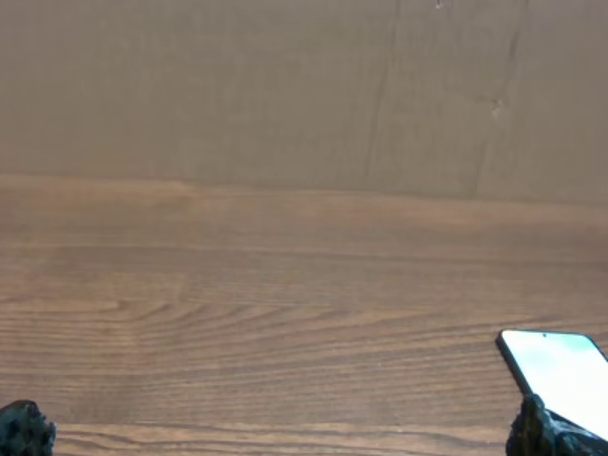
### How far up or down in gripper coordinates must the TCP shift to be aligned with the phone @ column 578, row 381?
Move the gripper 16.1 cm down.

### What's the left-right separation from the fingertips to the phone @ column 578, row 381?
Best guess: 20.9 cm right.

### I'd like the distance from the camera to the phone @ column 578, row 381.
Roughly 34.6 cm from the viewpoint.

